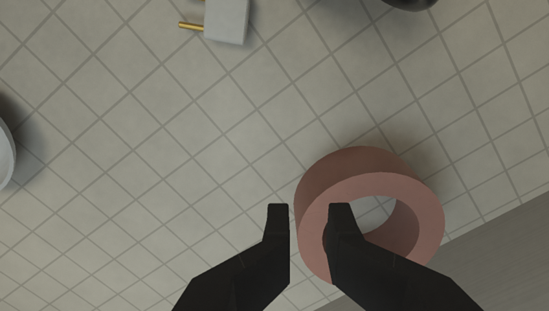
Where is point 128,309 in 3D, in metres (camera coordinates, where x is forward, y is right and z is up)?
(0.337, -0.163, -0.171)

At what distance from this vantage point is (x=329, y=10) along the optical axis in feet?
0.70

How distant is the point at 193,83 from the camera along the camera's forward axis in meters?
0.23

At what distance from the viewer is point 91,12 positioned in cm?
21.3

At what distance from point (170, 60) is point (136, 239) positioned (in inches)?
7.00

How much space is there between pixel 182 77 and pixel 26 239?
231mm

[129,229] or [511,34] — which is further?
[129,229]

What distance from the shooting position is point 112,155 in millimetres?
259

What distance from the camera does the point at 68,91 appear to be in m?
0.24

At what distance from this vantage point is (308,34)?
220 millimetres

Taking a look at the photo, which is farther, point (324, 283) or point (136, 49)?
point (324, 283)

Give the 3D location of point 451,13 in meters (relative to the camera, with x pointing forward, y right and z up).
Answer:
(0.215, 0.126, 0.101)

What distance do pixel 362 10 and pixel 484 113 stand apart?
5.21 inches

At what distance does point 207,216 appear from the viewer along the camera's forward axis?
286 millimetres

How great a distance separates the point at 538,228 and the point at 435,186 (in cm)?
19.0

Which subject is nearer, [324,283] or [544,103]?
[544,103]

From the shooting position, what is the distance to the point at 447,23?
218 millimetres
